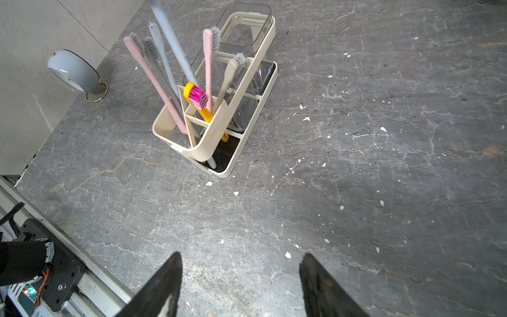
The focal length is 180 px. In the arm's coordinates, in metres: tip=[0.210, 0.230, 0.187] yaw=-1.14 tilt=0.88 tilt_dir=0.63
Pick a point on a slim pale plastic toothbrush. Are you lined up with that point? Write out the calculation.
Slim pale plastic toothbrush: at (173, 85)
Where the gripper would land if lowered vertically: (273, 246)
Error right in the image ≈ -0.109 m
Error up in the image ≈ 0.183 m
Image right, in the arm's axes = (cos(yaw), sin(yaw)) = (cos(-1.14), sin(-1.14)) = (0.418, -0.909)
Image up, in the arm's axes = (-sin(yaw), cos(yaw)) = (0.909, 0.418)
Move = error right · image right + error up · image up = -0.109 · (0.418, -0.909) + 0.183 · (0.909, 0.418) = (0.121, 0.176) m
New position = tip + move = (0.210, 0.230) + (0.121, 0.176) = (0.331, 0.406) m
Distance to move = √(0.121² + 0.176²) = 0.214 m
Lined up (within 0.02 m)? 0.214 ≥ 0.02, so no
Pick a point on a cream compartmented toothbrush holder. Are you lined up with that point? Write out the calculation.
Cream compartmented toothbrush holder: at (240, 90)
Where the gripper would land if lowered vertically: (273, 246)
Error right in the image ≈ -0.026 m
Error up in the image ≈ 0.186 m
Image right, in the arm's axes = (cos(yaw), sin(yaw)) = (cos(-1.14), sin(-1.14)) = (0.418, -0.909)
Image up, in the arm's axes = (-sin(yaw), cos(yaw)) = (0.909, 0.418)
Move = error right · image right + error up · image up = -0.026 · (0.418, -0.909) + 0.186 · (0.909, 0.418) = (0.158, 0.101) m
New position = tip + move = (0.210, 0.230) + (0.158, 0.101) = (0.368, 0.331) m
Distance to move = √(0.158² + 0.101²) = 0.188 m
Lined up (within 0.02 m)? 0.188 ≥ 0.02, so no
